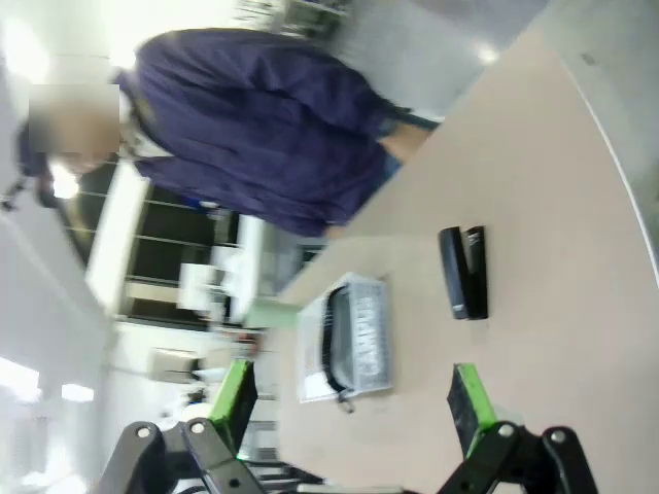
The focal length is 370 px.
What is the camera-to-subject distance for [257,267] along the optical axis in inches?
76.36

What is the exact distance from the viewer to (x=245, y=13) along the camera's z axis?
3.284 metres

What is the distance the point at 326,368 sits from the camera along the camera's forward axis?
2.013 ft

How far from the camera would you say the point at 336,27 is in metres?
3.937

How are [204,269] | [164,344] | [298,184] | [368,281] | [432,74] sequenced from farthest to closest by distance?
[164,344]
[204,269]
[432,74]
[298,184]
[368,281]

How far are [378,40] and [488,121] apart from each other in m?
3.066

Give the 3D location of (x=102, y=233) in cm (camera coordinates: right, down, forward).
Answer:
(-296.7, -27.7, 426.2)

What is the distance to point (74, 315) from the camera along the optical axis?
297.7 cm

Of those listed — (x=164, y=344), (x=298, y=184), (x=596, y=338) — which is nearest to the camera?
(x=596, y=338)

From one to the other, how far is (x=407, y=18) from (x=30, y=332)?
377.1 cm

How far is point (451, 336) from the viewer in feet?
1.610

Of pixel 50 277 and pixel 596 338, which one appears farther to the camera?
pixel 50 277

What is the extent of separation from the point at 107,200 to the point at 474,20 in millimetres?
4688

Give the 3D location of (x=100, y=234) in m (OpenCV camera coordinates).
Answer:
(-2.994, -0.264, 4.250)

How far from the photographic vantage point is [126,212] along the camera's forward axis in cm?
442.9

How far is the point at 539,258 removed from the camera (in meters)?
0.369

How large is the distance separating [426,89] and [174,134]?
196.9 centimetres

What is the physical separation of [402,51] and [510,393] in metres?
2.811

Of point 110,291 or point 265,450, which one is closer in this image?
point 265,450

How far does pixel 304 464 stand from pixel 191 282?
3.230 metres

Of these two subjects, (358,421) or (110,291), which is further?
(110,291)

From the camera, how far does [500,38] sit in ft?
5.153

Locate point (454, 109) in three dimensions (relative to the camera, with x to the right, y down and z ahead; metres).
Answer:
(0.199, -0.230, 0.542)
